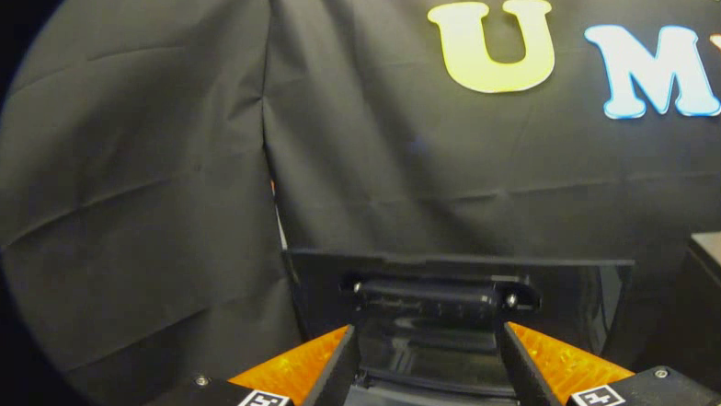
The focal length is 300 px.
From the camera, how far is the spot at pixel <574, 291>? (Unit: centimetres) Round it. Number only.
20
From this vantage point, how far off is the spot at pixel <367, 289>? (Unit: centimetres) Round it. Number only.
31
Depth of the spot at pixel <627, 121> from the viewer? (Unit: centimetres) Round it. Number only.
49
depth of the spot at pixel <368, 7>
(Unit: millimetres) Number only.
677
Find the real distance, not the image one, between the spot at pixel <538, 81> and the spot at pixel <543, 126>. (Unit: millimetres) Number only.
135
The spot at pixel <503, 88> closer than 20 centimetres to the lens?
Nope
